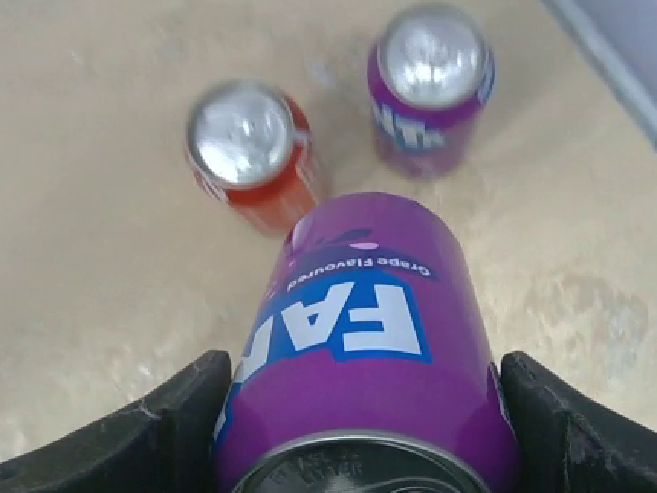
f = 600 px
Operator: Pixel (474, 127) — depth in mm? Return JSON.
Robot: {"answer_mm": 330}
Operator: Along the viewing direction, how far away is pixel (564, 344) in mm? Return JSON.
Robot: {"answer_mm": 376}
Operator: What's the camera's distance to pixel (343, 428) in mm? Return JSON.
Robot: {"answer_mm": 95}
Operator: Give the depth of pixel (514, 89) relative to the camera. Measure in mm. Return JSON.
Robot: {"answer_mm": 409}
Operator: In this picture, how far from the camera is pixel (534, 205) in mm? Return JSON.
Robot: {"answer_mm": 394}
